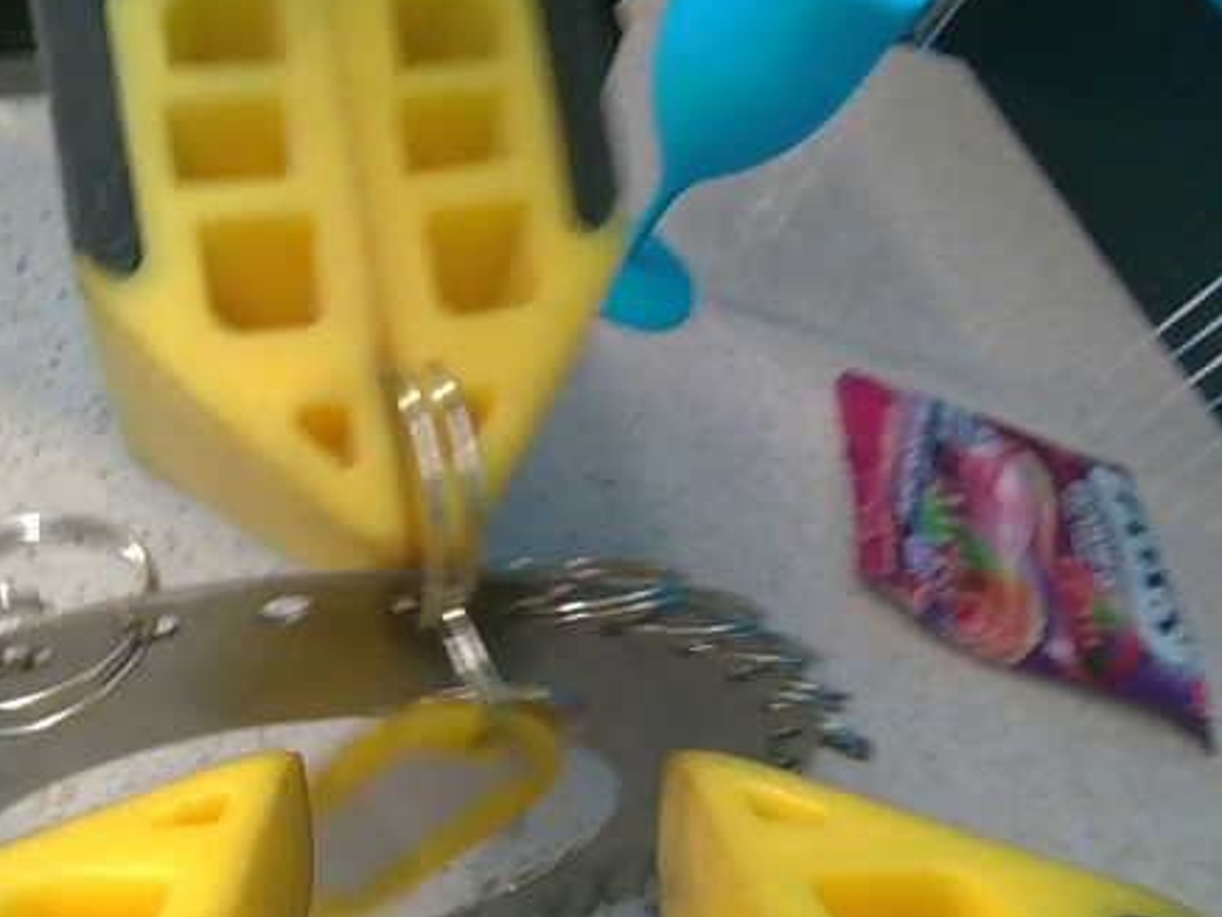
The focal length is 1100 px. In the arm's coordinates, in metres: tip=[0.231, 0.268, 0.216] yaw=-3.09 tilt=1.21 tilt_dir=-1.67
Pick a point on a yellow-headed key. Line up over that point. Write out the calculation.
Yellow-headed key: at (427, 786)
Going straight down, the gripper lands: below the image
Error right in the image ≈ 0.002 m
Error up in the image ≈ 0.011 m
Image right, in the arm's axes = (cos(yaw), sin(yaw)) = (cos(-3.09), sin(-3.09)) = (-0.999, -0.052)
Image up, in the arm's axes = (-sin(yaw), cos(yaw)) = (0.052, -0.999)
Move = error right · image right + error up · image up = 0.002 · (-0.999, -0.052) + 0.011 · (0.052, -0.999) = (-0.001, -0.011) m
New position = tip + move = (0.231, 0.268) + (-0.001, -0.011) = (0.230, 0.257) m
Distance to move = √((-0.001)² + (-0.011)²) = 0.011 m
Lined up already (within 0.02 m)? 0.011 < 0.02, so yes
